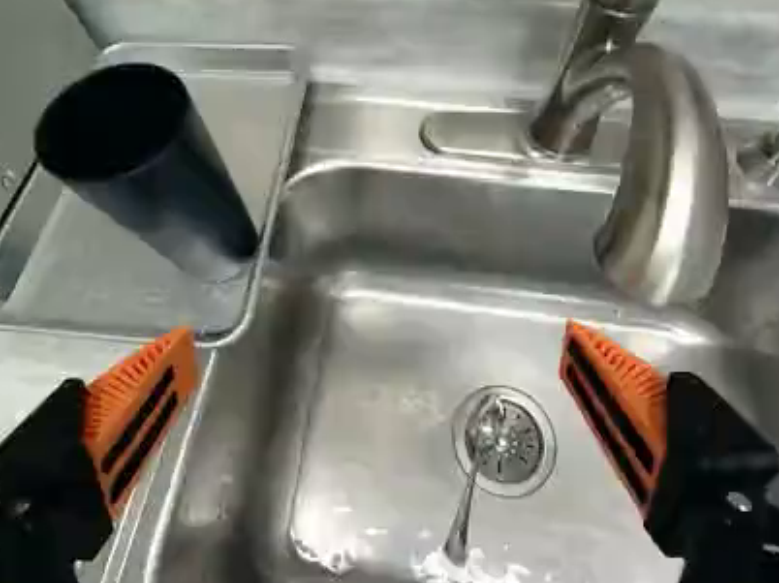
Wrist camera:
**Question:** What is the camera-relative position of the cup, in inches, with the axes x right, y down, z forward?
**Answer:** [-6.5, -2.3, 11.8]

